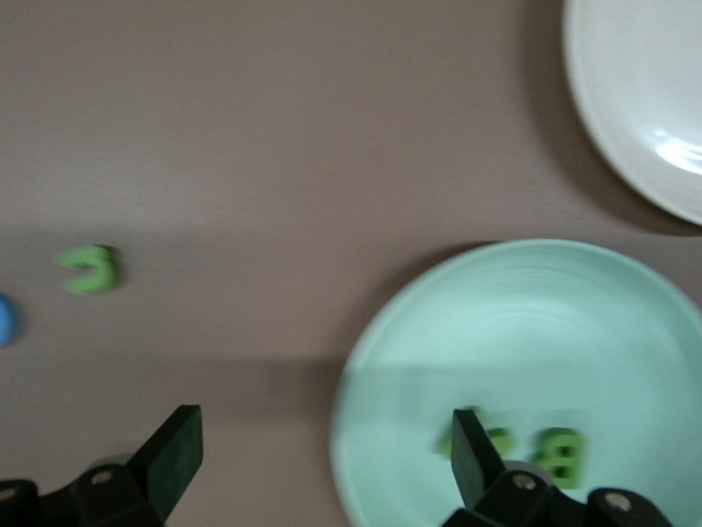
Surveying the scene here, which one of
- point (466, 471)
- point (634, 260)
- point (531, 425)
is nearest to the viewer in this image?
point (466, 471)

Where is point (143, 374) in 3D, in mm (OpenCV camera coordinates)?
(-114, 58, 228)

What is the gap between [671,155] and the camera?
219mm

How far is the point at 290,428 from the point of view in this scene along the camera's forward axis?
23.1 cm

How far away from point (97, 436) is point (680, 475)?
1.018ft

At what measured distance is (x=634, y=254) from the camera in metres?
0.228

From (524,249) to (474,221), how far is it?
3.1cm

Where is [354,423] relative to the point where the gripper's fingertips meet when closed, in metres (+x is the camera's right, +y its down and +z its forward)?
(0.011, 0.017, 0.054)

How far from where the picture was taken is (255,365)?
22.9cm

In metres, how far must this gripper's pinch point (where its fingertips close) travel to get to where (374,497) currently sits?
0.084

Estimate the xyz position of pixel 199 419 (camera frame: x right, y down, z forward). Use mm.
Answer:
(-54, 53, 148)

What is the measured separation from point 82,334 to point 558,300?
25.3 cm

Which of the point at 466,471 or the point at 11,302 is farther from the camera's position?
the point at 11,302

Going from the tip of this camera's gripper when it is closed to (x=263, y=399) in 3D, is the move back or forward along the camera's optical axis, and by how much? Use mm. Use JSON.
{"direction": "forward", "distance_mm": 66}

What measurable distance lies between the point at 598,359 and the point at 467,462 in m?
0.137

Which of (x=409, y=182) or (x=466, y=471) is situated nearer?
(x=466, y=471)

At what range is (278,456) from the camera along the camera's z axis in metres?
0.232

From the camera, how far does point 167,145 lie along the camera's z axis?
0.220 m

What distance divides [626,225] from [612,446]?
0.392 feet

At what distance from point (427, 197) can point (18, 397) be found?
24.5 cm

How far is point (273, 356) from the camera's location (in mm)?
229

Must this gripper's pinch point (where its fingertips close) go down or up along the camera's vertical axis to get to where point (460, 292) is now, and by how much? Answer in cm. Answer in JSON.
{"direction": "up", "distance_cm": 5.0}

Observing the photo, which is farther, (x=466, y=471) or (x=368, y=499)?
(x=368, y=499)

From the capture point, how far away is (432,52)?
0.219 m

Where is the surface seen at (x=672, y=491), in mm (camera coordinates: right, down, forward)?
(166, 116, 220)

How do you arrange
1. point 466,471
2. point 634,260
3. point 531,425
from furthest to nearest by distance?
point 531,425 → point 634,260 → point 466,471

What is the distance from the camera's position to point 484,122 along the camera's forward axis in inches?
8.73
